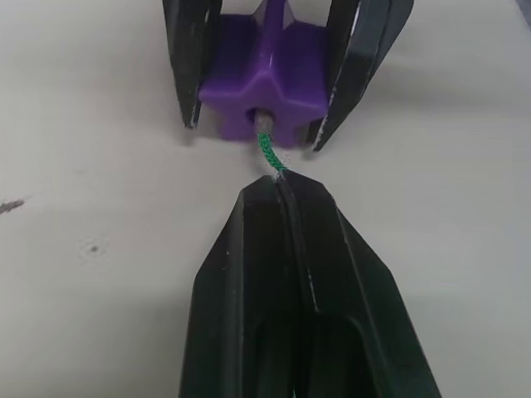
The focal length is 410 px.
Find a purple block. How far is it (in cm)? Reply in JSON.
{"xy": [269, 55], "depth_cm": 9.4}
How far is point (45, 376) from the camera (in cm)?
7.8
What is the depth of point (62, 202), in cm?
9.8
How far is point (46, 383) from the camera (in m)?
0.08
